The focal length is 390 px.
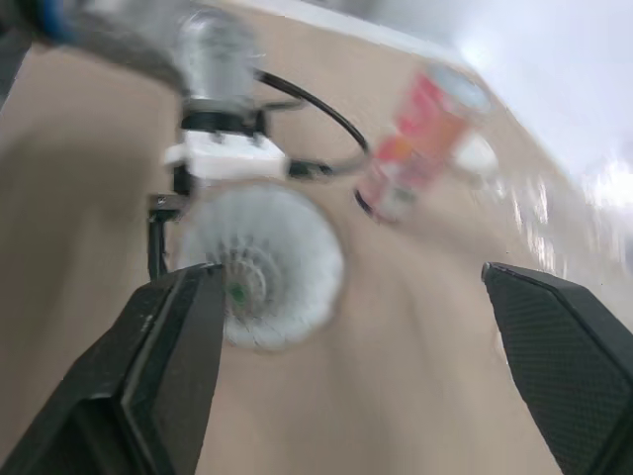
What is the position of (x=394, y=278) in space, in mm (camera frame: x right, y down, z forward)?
(73, 38, 364)

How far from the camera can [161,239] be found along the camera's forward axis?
240 millimetres

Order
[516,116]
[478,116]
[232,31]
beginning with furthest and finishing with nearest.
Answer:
1. [516,116]
2. [478,116]
3. [232,31]

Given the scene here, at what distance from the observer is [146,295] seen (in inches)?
2.84

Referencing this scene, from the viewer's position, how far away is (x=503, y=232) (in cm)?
47.6

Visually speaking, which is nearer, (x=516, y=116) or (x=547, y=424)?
(x=547, y=424)

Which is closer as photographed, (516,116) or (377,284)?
(377,284)

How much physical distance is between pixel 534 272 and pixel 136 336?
0.08 m

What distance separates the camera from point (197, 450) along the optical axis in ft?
0.24

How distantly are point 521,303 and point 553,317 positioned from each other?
0.46 inches

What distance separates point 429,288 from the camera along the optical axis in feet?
1.23

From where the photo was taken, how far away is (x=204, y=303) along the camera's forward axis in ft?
0.26

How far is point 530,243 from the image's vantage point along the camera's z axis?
0.48 m

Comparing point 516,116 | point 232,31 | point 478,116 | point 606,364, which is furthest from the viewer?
point 516,116

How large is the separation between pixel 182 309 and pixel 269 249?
10.36 inches

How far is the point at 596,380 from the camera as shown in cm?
6.2

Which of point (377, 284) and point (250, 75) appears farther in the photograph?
point (377, 284)

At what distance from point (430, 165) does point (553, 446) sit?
0.984ft

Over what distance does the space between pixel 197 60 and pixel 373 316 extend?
0.23 metres

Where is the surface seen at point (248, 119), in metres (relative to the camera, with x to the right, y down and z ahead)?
(-0.043, -0.076, 0.249)

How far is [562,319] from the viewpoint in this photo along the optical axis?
7.1 cm

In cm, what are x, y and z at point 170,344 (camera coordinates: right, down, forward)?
(-2.3, 1.7, 6.2)

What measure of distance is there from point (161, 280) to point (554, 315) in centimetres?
7.7
